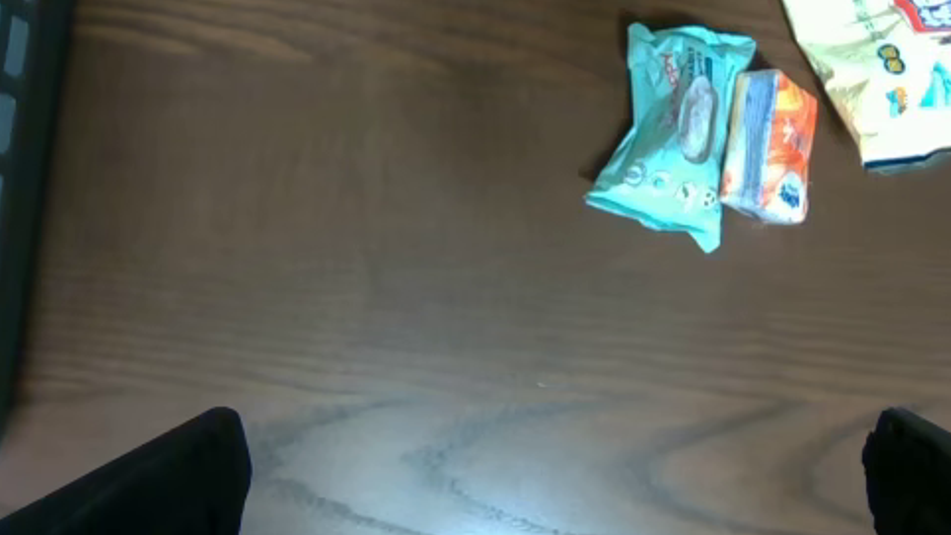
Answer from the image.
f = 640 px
Checking: how far is the orange packet from my camera right now? Give it in meters. Format: JSON
Answer: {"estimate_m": 0.330}
Could you tell me how long the orange packet is in the real world? Give it in meters. Format: JSON
Answer: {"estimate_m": 0.077}
